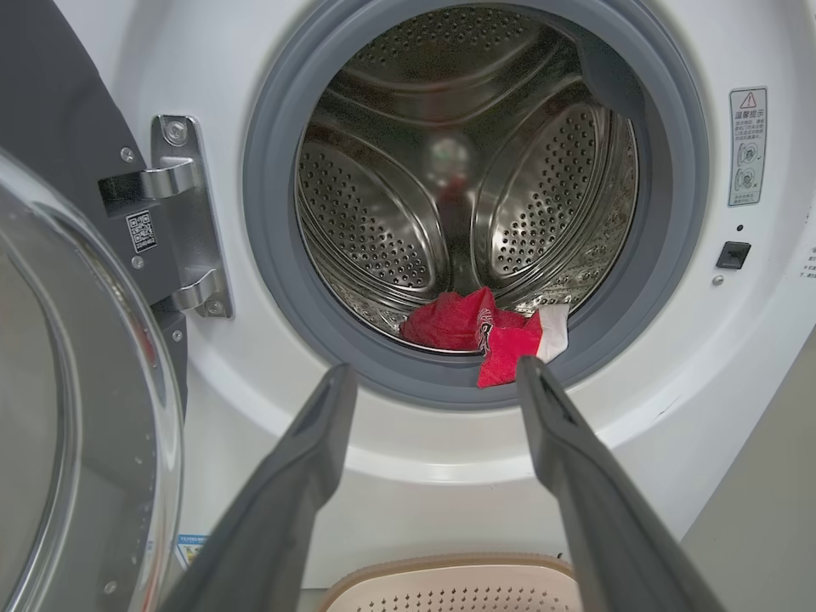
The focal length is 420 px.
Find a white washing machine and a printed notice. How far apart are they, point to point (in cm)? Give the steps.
White washing machine: at (715, 155), depth ≈ 27.5 cm
Printed notice: at (745, 99), depth ≈ 25.7 cm
Offset across the image ≈ 3.3 cm
Depth offset = 27.5 - 25.7 = 1.8 cm
Total distance = √(offset across the image² + depth offset²) = √(3.3² + 1.8²) = 3.8 cm
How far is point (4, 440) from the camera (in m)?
0.16
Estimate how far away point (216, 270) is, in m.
0.28
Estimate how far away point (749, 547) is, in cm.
56.6
